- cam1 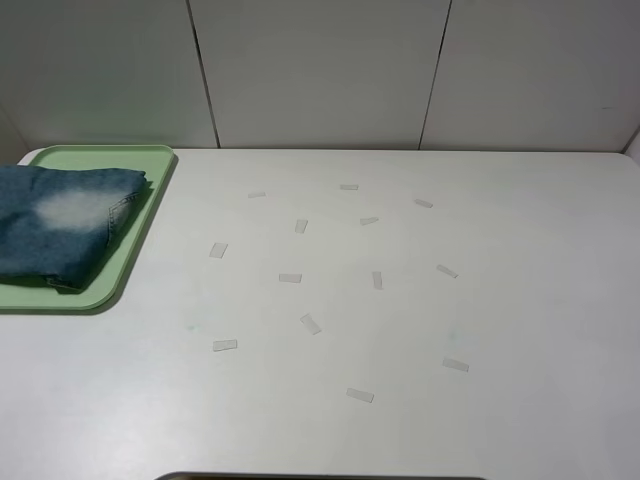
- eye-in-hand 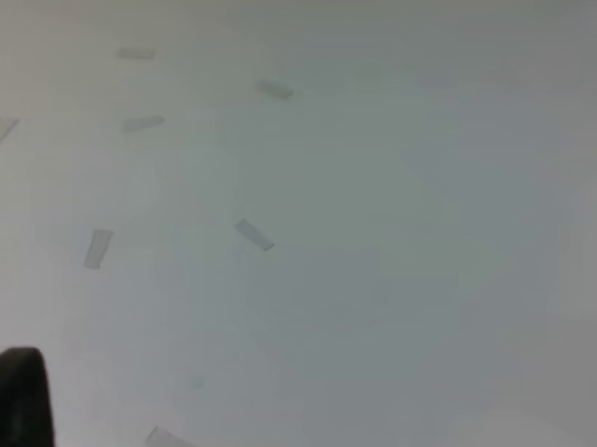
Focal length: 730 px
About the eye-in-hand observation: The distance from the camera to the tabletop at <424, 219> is 46 cm.
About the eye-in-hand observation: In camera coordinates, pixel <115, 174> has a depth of 51 cm.
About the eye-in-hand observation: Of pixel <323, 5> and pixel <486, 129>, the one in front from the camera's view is pixel <486, 129>.
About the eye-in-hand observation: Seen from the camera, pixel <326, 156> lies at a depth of 50 cm.
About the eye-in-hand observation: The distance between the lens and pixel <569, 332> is 41 cm.
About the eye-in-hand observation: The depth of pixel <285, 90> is 55 cm.
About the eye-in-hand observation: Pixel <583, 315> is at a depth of 41 cm.
